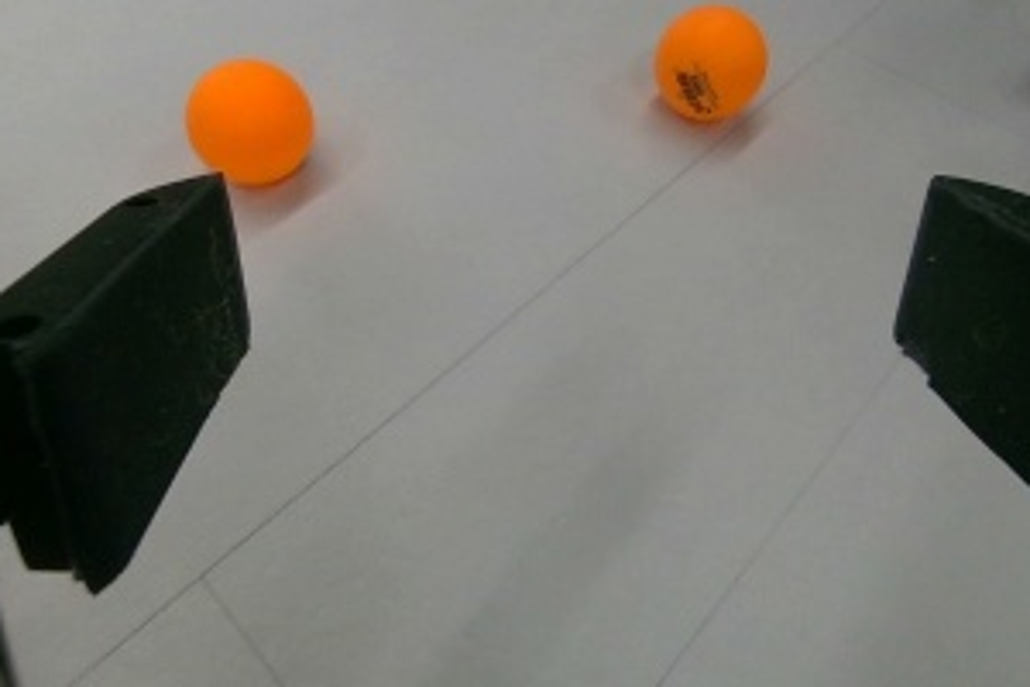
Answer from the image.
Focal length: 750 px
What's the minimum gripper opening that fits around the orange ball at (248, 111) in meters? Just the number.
0.04

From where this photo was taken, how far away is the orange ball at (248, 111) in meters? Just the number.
0.23

